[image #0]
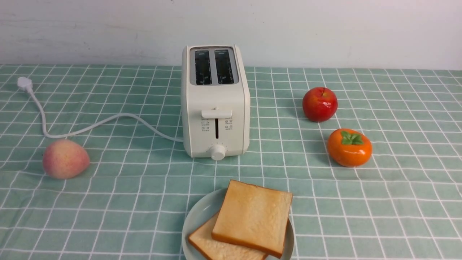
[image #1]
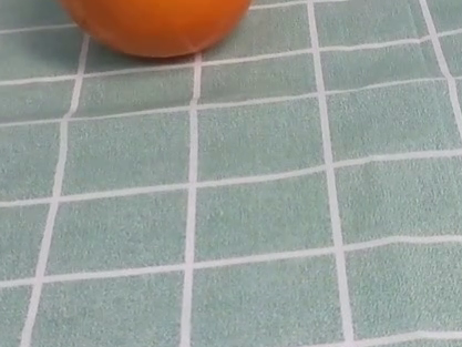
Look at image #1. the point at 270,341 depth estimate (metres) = 0.286
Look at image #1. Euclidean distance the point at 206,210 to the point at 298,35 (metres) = 0.109
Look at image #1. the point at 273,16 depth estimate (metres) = 0.423
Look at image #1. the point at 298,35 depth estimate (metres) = 0.410
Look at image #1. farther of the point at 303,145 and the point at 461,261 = point at 303,145
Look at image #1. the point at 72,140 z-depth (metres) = 0.372
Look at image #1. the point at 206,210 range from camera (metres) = 0.333
